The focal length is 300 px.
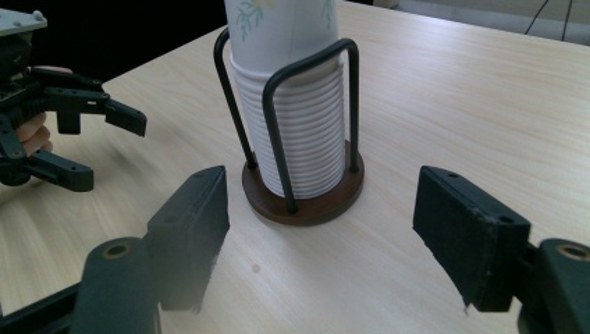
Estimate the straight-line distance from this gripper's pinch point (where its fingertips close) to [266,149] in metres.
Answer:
0.104

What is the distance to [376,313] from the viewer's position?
187 millimetres

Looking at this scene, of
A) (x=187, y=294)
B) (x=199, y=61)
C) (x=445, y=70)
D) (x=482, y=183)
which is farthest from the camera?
(x=199, y=61)

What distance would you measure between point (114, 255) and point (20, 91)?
0.879 ft

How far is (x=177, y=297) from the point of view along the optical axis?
73mm

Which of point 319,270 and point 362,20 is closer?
point 319,270

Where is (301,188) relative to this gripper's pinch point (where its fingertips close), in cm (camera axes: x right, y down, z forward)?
(-0.4, 1.0, 11.7)

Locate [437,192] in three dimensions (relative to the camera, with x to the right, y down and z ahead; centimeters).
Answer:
(4.2, 0.8, 8.8)

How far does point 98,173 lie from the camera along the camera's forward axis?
0.316 meters

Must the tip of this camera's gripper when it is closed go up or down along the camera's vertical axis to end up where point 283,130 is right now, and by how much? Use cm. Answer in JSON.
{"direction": "up", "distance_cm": 3.0}

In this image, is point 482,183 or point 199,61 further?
point 199,61

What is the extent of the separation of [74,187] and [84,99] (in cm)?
9.1

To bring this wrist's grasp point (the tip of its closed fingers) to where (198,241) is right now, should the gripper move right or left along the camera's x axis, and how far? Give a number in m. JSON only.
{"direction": "left", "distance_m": 0.033}

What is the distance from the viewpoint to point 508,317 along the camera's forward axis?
0.176m

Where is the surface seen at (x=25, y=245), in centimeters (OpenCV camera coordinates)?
(-23.4, 6.9, 26.2)

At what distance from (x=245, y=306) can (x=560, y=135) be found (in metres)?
0.303

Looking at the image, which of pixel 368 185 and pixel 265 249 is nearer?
pixel 265 249

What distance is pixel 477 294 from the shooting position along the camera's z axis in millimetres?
73

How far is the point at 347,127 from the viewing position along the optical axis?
1.035 feet

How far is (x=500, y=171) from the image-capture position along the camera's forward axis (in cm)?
24.9

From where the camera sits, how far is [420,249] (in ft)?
0.696

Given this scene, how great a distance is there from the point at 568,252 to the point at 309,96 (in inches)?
5.47

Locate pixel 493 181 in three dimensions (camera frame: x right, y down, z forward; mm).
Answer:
(161, 12, 243)

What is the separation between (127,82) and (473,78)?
0.469 meters

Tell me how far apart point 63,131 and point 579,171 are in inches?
17.73

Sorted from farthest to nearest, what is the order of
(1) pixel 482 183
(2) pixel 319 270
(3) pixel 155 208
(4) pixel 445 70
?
(4) pixel 445 70 → (3) pixel 155 208 → (1) pixel 482 183 → (2) pixel 319 270

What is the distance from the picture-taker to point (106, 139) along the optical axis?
357mm
